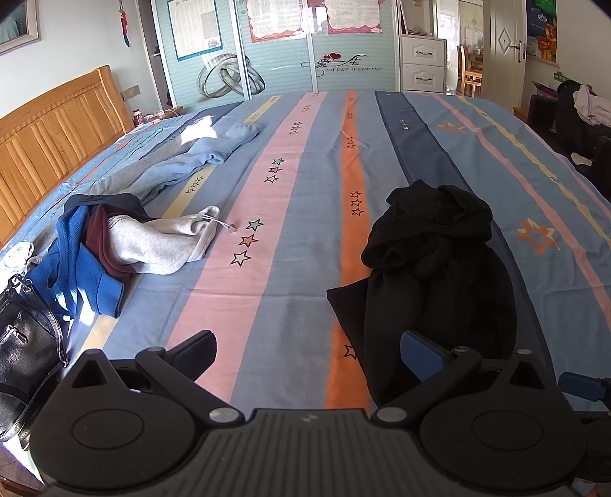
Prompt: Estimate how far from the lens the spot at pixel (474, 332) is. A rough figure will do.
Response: 0.28 meters.

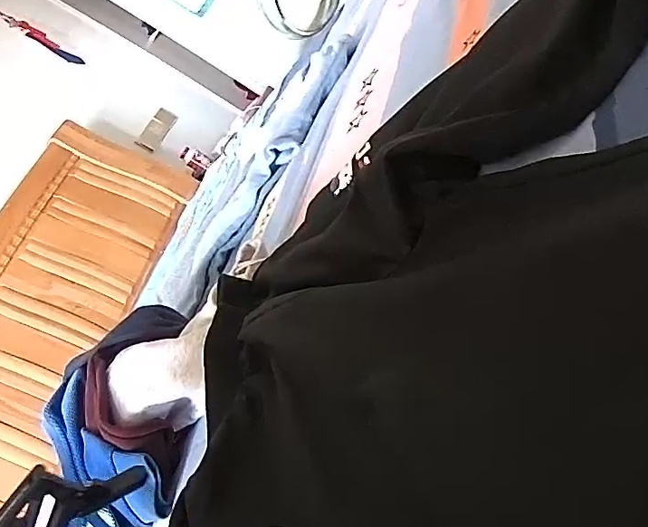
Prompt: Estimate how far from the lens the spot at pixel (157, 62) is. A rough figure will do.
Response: 2.82 meters.

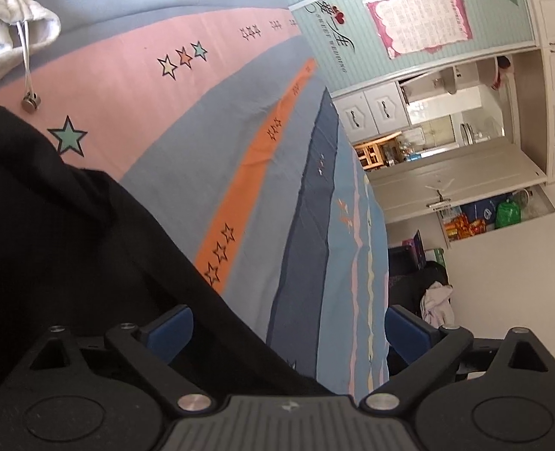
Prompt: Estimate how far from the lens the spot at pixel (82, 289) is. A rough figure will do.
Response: 0.16 meters.

